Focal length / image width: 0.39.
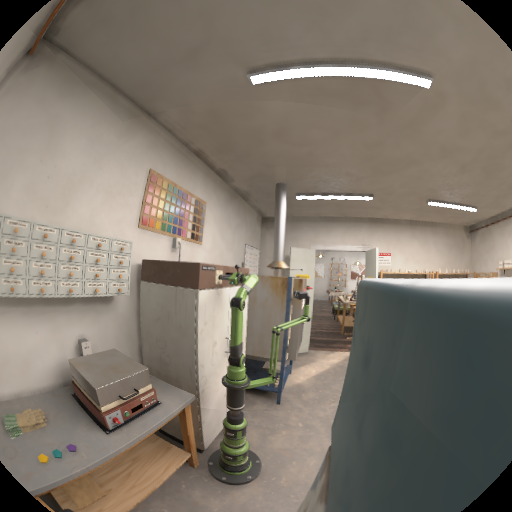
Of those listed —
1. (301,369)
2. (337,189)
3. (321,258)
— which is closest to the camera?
(337,189)

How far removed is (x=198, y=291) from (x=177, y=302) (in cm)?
18.1

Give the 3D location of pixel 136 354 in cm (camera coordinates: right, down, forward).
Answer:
(-93.8, 77.3, 122.1)

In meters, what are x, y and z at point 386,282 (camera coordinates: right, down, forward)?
(0.054, 0.011, 0.069)

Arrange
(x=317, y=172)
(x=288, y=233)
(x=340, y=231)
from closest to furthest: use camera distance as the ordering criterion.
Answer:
(x=317, y=172) < (x=340, y=231) < (x=288, y=233)

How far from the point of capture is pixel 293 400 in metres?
1.957

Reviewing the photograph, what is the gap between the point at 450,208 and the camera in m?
2.215

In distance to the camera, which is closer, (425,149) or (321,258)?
(425,149)

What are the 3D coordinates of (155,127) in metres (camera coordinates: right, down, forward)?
(-0.862, -1.102, 1.292)

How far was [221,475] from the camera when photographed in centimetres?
77.4

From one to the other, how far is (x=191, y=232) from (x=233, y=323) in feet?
4.118

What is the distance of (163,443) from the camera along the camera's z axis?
0.882m

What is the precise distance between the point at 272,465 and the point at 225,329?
1.271 meters

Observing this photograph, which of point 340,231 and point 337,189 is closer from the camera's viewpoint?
point 337,189

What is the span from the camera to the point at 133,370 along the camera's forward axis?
735mm

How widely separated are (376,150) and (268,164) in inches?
46.95

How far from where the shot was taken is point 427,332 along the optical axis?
30mm

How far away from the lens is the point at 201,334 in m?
1.110

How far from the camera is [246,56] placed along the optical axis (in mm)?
733

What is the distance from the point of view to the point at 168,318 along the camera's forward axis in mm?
1154

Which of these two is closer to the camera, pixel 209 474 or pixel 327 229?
pixel 209 474

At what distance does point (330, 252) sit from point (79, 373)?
1309.7 cm

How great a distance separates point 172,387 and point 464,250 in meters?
5.632
